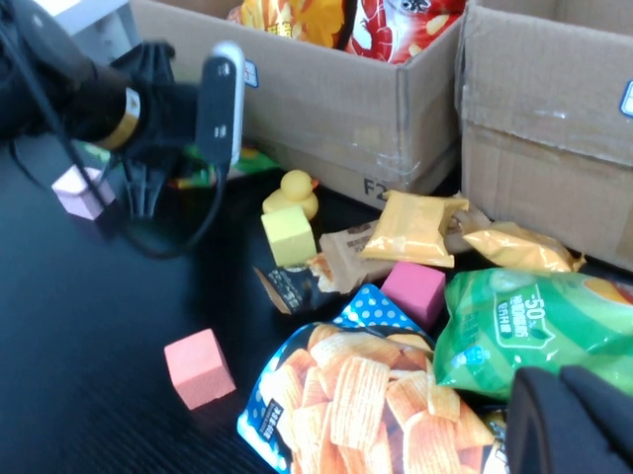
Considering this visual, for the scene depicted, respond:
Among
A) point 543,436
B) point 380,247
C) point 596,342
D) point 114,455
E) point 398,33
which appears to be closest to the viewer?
point 543,436

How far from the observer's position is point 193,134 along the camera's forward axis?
0.47 meters

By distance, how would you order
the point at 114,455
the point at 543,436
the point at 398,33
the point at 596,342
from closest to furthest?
the point at 543,436 < the point at 596,342 < the point at 114,455 < the point at 398,33

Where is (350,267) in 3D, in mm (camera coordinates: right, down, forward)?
(29, 14, 479)

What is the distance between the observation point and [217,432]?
1.389 feet

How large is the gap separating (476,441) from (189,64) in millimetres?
411

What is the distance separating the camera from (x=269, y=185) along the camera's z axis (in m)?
0.59

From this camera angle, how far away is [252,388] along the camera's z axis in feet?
1.45

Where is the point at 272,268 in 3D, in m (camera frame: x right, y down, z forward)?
(-0.036, 0.016, 0.519)

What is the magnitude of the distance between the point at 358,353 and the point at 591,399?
0.29 metres

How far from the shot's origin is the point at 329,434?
0.37m

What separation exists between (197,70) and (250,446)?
13.38 inches

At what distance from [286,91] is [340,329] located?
0.22m

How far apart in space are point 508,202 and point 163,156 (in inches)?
11.05

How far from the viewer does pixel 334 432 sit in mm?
368

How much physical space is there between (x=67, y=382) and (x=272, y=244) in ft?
0.63

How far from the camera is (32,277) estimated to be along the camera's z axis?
0.55m

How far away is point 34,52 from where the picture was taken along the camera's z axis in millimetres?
329

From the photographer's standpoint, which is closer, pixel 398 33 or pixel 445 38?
pixel 445 38

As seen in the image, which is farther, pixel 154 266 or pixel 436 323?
pixel 154 266

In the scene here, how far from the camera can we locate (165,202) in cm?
59.7

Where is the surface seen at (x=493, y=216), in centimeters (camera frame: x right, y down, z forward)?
(15.3, -2.9, 51.7)
